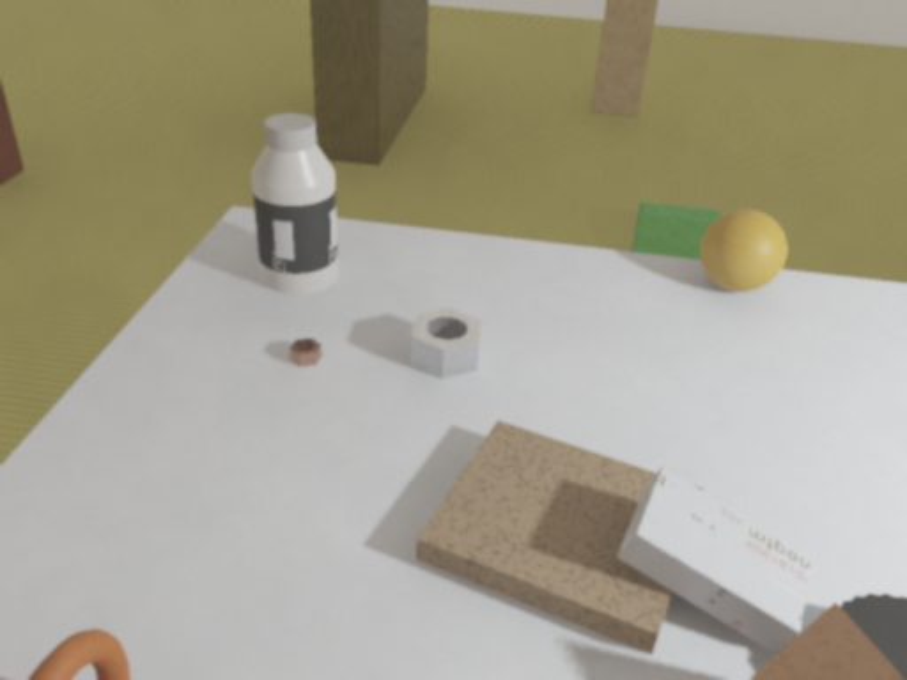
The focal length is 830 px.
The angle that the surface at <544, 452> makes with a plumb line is 90 degrees.
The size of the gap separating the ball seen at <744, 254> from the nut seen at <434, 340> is 17.2 cm.
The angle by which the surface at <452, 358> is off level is 89 degrees.
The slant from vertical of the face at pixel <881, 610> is 90 degrees.
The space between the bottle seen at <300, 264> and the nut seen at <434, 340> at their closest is 8.5 cm.
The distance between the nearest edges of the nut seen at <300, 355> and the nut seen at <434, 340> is 5.2 cm.
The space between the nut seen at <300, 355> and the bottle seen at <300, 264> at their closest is 6.4 cm.
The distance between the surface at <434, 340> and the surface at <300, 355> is 7.6 cm.
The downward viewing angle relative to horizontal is 34 degrees.
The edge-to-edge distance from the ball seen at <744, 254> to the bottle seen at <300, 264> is 24.5 cm.
